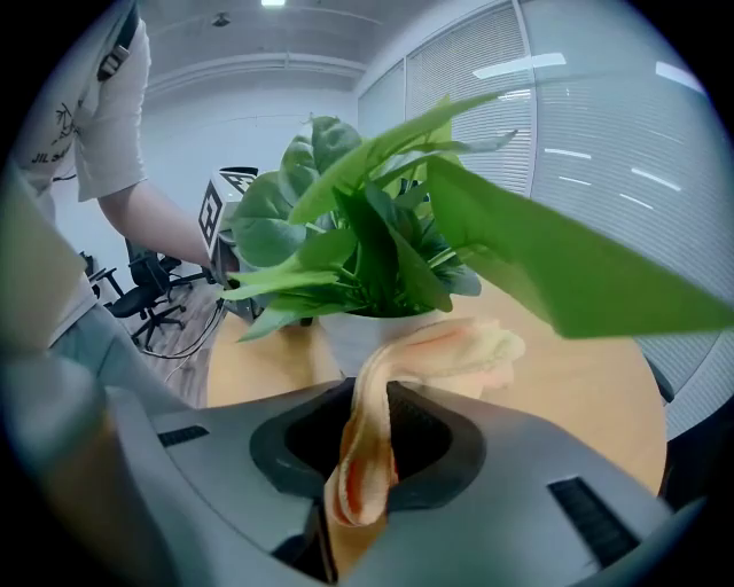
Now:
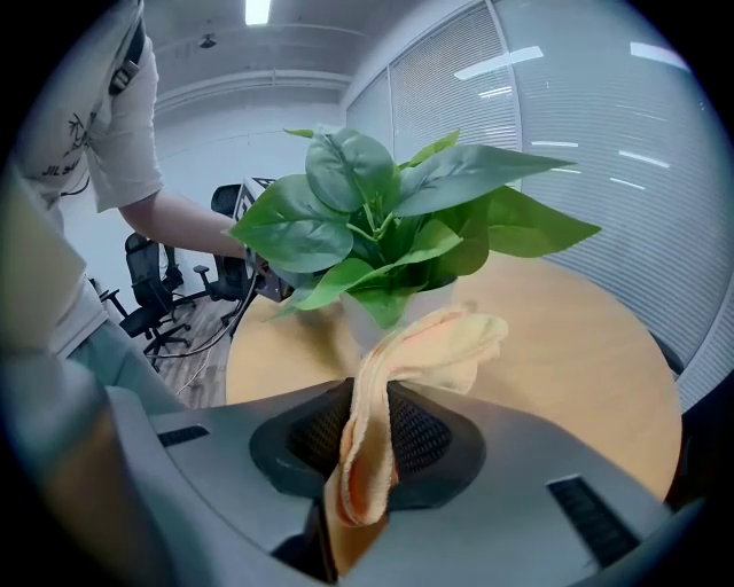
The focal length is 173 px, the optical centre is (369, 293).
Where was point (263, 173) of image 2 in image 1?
[268, 157]
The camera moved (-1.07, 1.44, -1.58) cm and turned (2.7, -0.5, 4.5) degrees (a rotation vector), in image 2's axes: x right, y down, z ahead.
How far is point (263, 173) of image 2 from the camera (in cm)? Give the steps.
Match in image 1: (268, 157)
Lens distortion: too large to triangulate
Depth ≈ 184.6 cm
